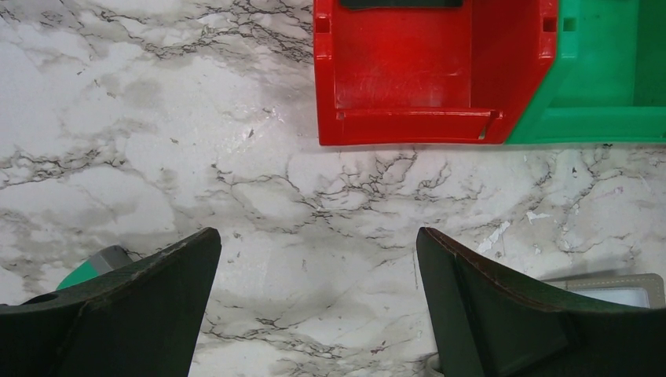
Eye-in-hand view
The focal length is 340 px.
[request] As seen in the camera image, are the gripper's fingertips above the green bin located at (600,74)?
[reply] no
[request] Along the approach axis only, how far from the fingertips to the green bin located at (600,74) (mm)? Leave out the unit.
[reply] 140
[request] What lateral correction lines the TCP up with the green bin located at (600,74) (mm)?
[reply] right 201
